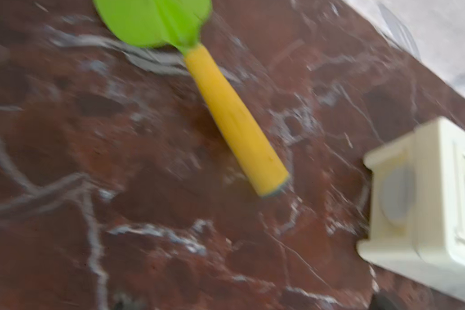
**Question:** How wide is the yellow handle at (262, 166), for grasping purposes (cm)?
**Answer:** roughly 2.2 centimeters

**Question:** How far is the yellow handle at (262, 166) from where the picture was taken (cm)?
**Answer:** Approximately 19.5 centimeters.

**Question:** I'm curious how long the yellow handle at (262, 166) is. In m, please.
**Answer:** It's about 0.101 meters long.

